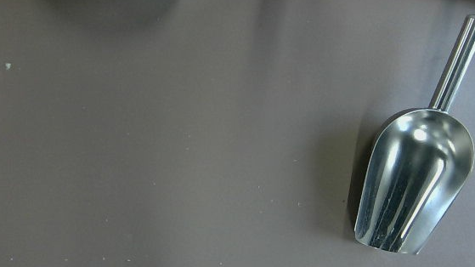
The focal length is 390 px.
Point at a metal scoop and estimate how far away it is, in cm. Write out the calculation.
Pixel: (420, 163)
Opposite edges: (396, 114), (472, 158)
Size in pixels = sqrt((472 - 396)^2 + (158 - 114)^2) = 88 px
Real size ≈ 8.4 cm
Distance from the camera = focal length * real size / size in pixels = 390 * 8.4 / 88 = 37.2 cm
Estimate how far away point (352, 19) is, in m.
0.40
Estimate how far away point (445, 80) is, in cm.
36.2
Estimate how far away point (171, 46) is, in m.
0.38
